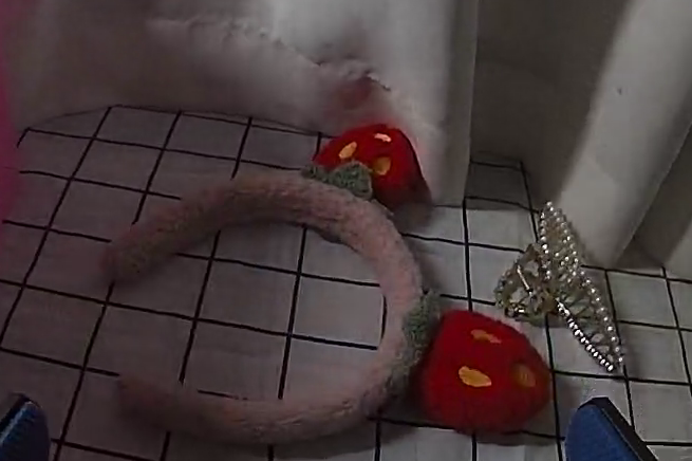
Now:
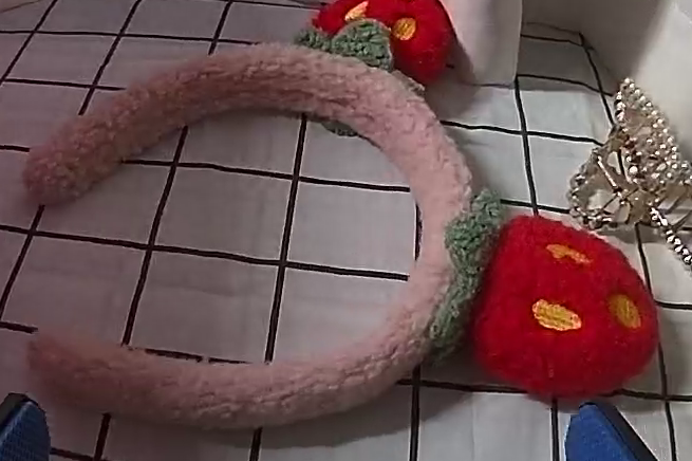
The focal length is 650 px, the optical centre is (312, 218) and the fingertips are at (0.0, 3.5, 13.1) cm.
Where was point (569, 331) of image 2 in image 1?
[483, 388]
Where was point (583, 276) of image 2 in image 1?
[495, 351]
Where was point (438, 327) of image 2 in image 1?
[395, 381]
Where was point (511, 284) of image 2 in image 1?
[445, 355]
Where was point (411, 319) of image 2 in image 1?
[377, 375]
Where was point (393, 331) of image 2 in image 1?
[365, 382]
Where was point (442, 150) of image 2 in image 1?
[403, 262]
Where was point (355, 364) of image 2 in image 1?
[341, 402]
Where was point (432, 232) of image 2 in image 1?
[394, 317]
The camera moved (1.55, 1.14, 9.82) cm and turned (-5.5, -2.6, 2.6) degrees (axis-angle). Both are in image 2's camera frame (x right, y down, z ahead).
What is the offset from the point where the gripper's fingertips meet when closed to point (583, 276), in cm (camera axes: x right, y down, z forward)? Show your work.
Match in image 1: (495, 351)
Lens distortion: too large to triangulate
Depth ~ 18.3 cm
Right of the camera ~ 8.2 cm
Down from the camera ~ 1.7 cm
From the fingertips = (right, down, depth) - fingertips = (8.2, 1.7, 18.3) - (0.0, 3.5, 13.1) = (8.2, -1.8, 5.2) cm
Is that point where the fingertips would close? no
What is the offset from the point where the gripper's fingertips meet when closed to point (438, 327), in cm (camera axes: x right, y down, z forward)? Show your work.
Match in image 1: (395, 381)
Lens distortion: too large to triangulate
Depth ~ 17.7 cm
Right of the camera = (x - centre x) * depth / focal length = (438 - 312) * 17.7 / 650 = 3.4 cm
Down from the camera = (y - centre y) * depth / focal length = (327 - 218) * 17.7 / 650 = 3.0 cm
From the fingertips = (right, down, depth) - fingertips = (3.4, 3.0, 17.7) - (0.0, 3.5, 13.1) = (3.4, -0.5, 4.6) cm
Is that point where the fingertips would close? no
